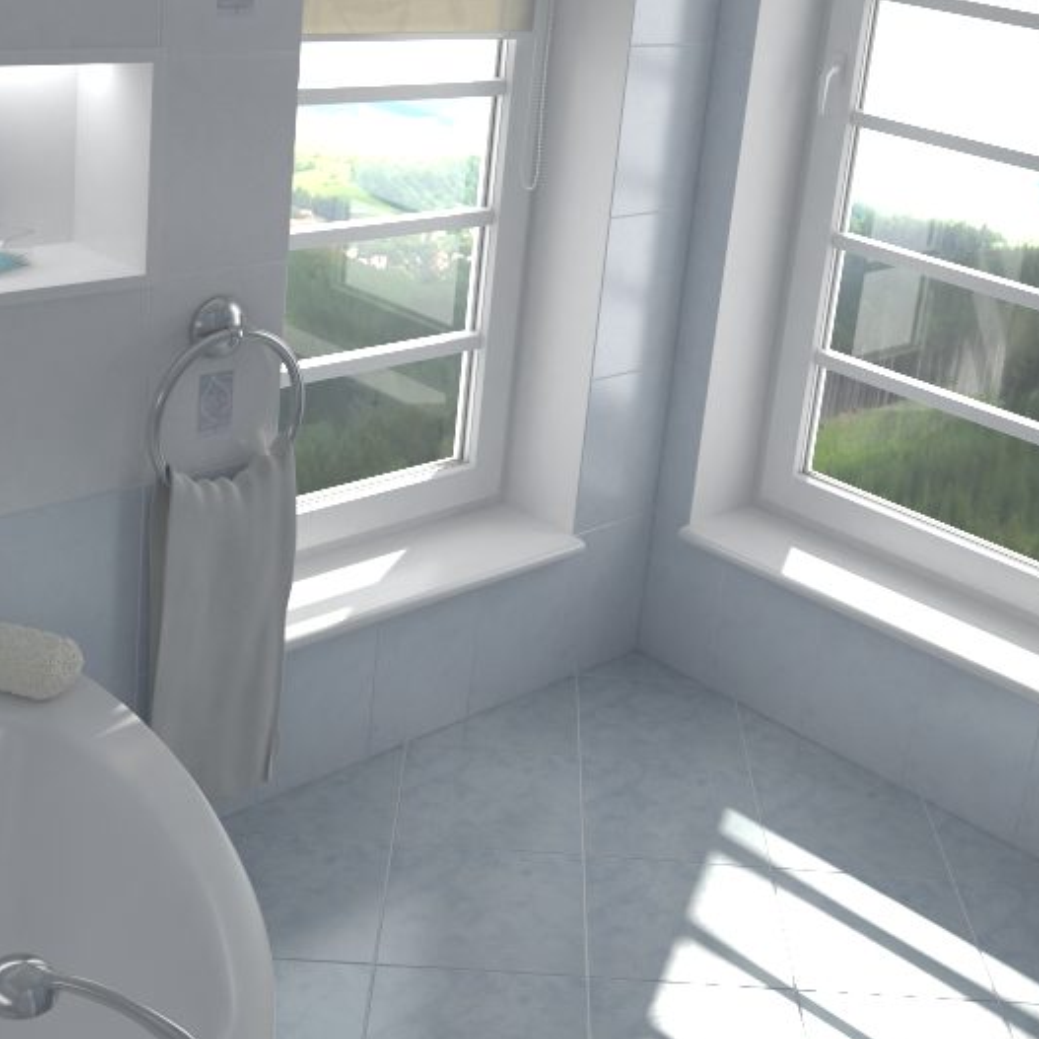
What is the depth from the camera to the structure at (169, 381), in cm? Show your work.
Edges: (229, 298), (164, 486)
Actual size parallel to the image plane ≈ 31.3 cm
Size in the image = √((229 − 164)² + (486 − 298)²) = 199 px
Focal length ≈ 1750 px
Depth = focal length × actual size / size in the image = 1750 × 31.3 / 199 = 275.3 cm
